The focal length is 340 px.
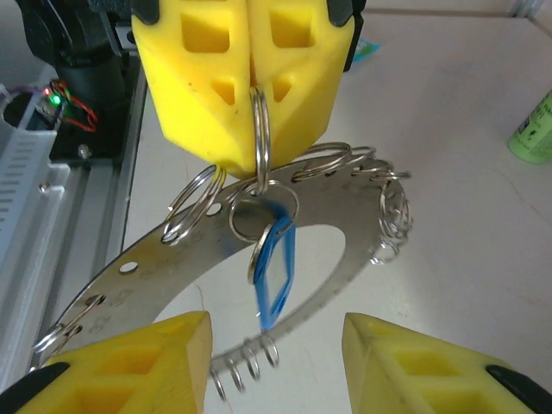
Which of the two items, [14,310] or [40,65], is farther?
[40,65]

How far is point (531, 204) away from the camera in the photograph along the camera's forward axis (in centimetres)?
36.1

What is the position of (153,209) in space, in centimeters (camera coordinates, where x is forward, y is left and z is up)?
(31.8, 11.4, -0.2)

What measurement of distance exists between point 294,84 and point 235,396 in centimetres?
22.3

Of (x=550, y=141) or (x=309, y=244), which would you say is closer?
(x=309, y=244)

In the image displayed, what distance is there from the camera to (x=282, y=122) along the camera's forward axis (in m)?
0.07

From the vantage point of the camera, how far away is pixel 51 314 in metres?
0.25

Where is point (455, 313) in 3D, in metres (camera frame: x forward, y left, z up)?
(0.279, -0.151, -0.089)

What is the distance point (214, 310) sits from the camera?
0.870ft

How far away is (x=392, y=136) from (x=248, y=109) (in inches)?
14.80

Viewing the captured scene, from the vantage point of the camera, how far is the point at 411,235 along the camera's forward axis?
324mm

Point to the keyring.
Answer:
[180, 231]

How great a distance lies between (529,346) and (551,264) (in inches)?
3.75

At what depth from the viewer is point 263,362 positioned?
0.24 meters

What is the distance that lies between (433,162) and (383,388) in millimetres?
374

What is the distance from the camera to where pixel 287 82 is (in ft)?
0.24

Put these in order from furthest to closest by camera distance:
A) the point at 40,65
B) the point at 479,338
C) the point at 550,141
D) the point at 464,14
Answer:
the point at 464,14, the point at 40,65, the point at 550,141, the point at 479,338

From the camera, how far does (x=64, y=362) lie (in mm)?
64
